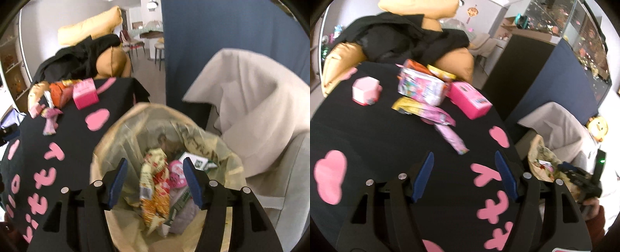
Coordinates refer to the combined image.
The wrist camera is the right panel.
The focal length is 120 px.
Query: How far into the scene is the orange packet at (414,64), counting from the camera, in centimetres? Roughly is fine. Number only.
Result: 26
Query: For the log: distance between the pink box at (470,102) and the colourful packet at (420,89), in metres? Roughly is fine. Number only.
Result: 0.13
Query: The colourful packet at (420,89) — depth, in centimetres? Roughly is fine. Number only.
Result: 24
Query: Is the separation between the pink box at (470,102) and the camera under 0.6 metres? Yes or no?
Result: Yes
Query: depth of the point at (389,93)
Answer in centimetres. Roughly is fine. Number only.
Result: 25
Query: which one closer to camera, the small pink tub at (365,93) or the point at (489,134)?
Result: small pink tub at (365,93)
